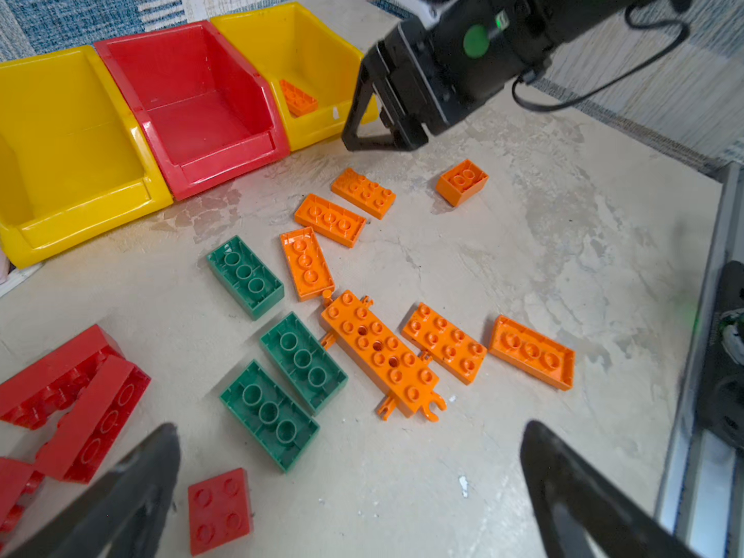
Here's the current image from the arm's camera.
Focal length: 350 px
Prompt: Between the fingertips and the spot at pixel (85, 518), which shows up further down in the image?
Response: the spot at pixel (85, 518)

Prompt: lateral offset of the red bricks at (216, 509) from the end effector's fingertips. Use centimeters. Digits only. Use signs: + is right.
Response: -7.5

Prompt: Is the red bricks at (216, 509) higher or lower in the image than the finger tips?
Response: lower

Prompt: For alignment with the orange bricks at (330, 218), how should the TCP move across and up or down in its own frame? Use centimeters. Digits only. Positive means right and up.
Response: -1.6, -5.1

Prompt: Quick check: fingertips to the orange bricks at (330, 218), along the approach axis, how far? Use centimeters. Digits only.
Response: 25.6

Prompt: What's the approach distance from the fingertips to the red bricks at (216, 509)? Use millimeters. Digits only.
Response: 53

